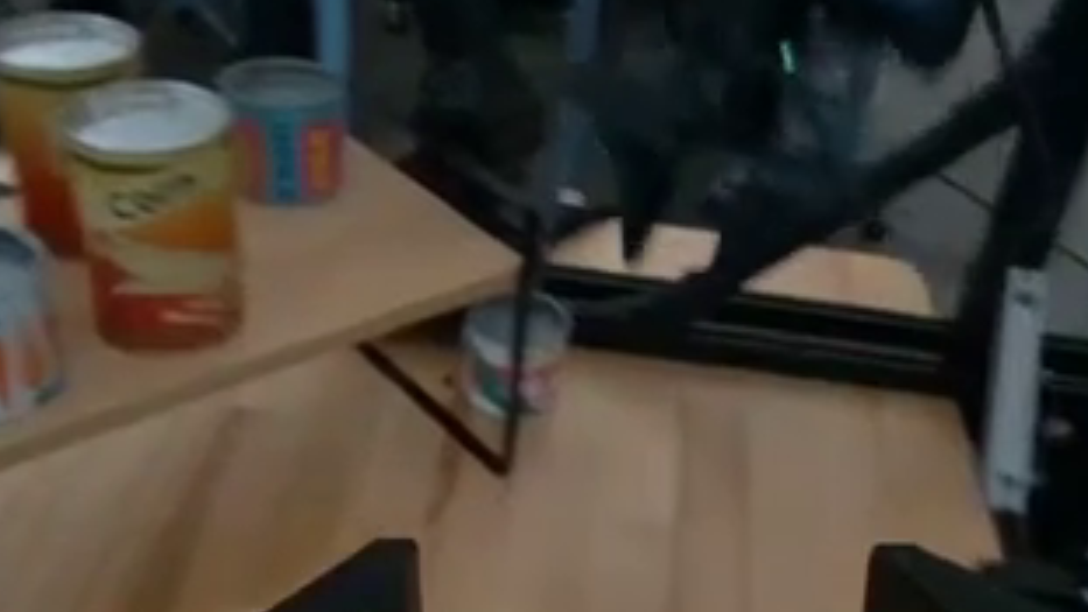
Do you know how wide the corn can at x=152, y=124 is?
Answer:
6.2 cm.
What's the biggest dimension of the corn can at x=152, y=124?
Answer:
11.5 cm.
